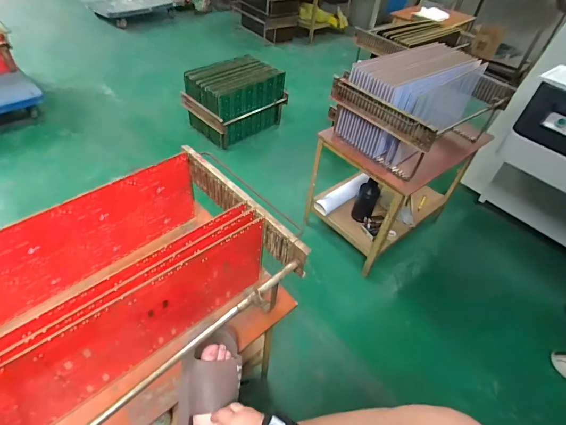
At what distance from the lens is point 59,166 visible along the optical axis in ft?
5.868

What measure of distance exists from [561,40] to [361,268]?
1357 mm

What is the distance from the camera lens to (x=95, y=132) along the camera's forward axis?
74.89 inches

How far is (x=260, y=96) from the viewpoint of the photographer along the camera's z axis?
2061mm

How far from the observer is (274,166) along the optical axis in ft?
6.336

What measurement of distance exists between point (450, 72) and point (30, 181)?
6.558 ft

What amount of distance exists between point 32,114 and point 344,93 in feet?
6.551

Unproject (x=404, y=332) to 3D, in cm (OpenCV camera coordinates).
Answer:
(49.2, 48.5, 135.5)

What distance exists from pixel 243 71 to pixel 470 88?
1249mm

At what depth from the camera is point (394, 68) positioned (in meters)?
1.177

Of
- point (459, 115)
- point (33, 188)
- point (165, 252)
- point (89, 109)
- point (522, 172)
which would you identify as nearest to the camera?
point (165, 252)

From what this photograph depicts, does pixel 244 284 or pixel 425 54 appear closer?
pixel 244 284

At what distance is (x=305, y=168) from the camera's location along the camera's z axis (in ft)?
6.037

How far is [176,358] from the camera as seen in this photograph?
1.711 feet

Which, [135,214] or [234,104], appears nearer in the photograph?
[135,214]

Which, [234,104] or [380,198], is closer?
[380,198]

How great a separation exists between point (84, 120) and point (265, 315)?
1.822m

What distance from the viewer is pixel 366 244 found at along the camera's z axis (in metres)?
1.436

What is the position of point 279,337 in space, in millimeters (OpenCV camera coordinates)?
(-14, 453, 1211)

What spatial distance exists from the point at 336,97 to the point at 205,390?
1016 mm

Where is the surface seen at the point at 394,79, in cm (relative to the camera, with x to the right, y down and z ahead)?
(37.5, -44.7, 112.3)

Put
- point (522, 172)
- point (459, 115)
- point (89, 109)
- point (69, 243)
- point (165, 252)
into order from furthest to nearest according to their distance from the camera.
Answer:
point (89, 109) → point (522, 172) → point (459, 115) → point (69, 243) → point (165, 252)

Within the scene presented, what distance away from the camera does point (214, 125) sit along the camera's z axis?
201.3cm
